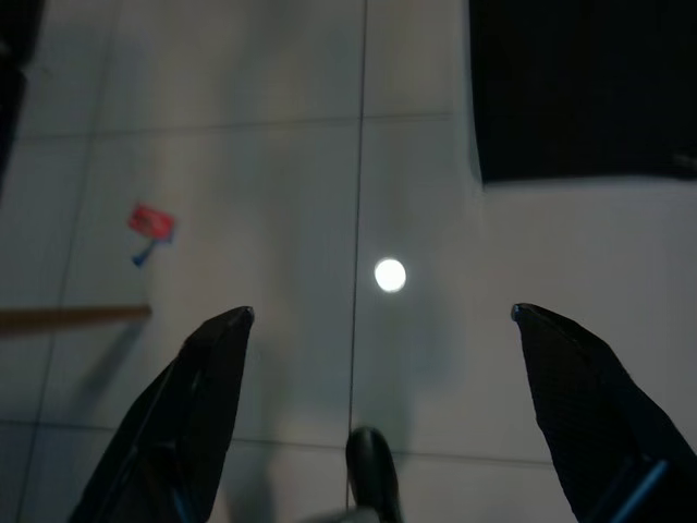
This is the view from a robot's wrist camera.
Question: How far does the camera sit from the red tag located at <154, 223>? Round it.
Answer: Close to 32 inches.

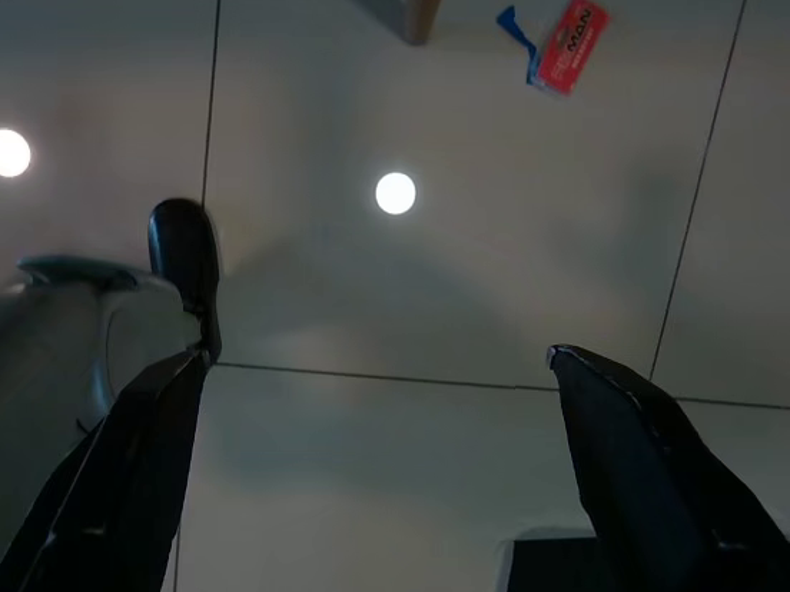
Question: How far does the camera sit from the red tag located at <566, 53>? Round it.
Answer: Close to 25 inches.

